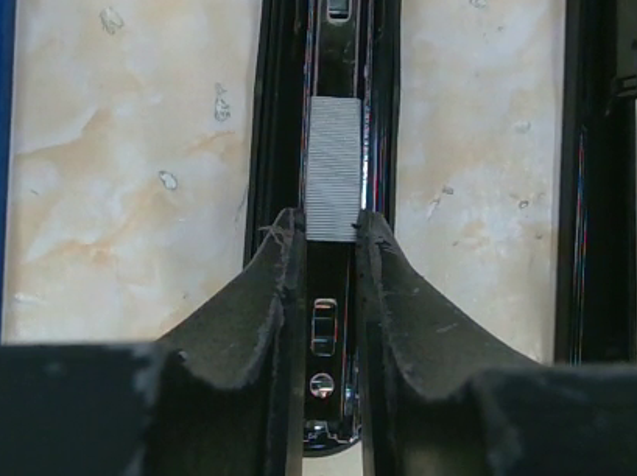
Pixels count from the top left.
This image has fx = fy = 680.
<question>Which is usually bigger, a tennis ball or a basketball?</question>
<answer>A basketball is usually bigger than a tennis ball.</answer>
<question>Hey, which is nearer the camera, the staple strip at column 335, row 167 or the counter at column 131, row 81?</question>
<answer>The staple strip</answer>
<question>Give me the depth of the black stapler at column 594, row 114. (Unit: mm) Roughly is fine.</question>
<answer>Roughly 182 mm</answer>
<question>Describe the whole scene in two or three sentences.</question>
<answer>Seen from above, two dark gripper fingers reach in from the bottom toward a silver strip of staples in an open black stapler. The stapler lies on a cream, marble-patterned surface. Another black object runs along the right edge, and a blue strip shows at the left edge.</answer>
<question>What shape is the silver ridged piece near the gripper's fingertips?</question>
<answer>It is a rectangle.</answer>
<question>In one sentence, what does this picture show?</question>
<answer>A dark two-fingered gripper is positioned over an open black stapler with a strip of staples in its channel.</answer>
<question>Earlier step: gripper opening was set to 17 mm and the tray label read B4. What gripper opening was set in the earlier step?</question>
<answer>17 mm</answer>
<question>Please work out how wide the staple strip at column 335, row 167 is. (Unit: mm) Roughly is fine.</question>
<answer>Roughly 13 mm</answer>
